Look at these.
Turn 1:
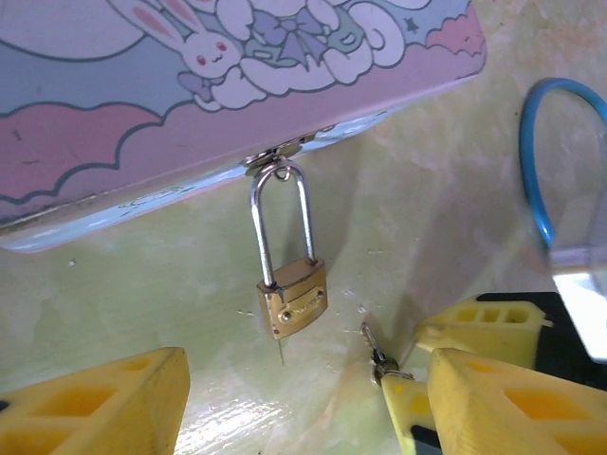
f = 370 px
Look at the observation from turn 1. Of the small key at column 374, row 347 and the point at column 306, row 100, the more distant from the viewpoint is the small key at column 374, row 347.
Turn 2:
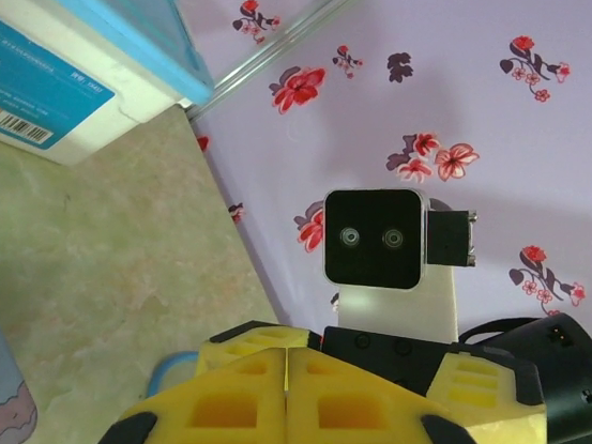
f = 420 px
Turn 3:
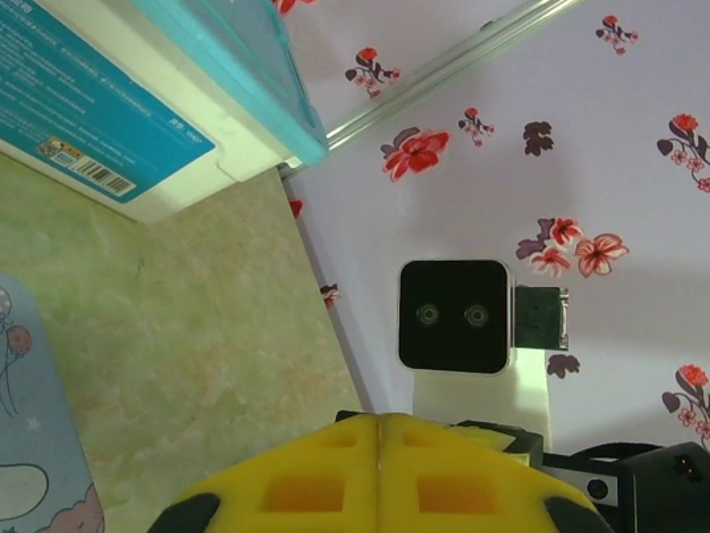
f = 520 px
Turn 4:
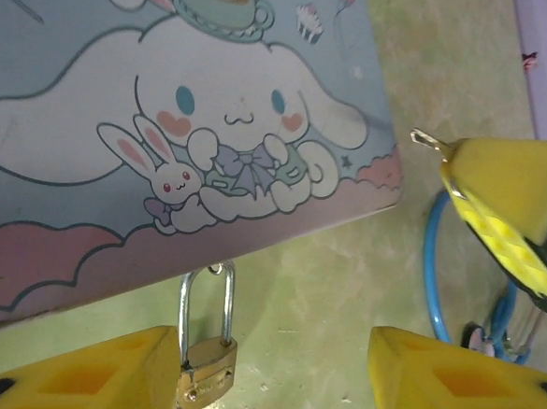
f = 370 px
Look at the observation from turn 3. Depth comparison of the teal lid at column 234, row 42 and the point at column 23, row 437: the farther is the teal lid at column 234, row 42.
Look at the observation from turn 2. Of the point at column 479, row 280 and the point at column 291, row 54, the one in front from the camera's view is the point at column 479, row 280.
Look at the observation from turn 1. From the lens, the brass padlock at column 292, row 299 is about 5.8 inches away.
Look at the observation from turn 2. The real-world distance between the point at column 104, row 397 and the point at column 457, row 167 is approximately 23.8 inches.
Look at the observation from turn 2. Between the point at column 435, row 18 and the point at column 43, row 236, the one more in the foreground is the point at column 43, row 236.
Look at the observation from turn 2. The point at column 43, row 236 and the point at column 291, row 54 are 24.3 inches apart.
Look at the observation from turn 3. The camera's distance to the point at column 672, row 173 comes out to 27.0 inches.
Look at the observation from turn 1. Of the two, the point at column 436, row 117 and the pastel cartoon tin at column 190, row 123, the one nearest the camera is the pastel cartoon tin at column 190, row 123.
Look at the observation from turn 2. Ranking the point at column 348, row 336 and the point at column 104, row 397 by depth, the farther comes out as the point at column 104, row 397.
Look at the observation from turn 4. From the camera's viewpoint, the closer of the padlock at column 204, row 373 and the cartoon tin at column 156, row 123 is the cartoon tin.
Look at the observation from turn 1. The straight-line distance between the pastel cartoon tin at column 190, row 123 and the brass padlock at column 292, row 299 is 3.4 inches.
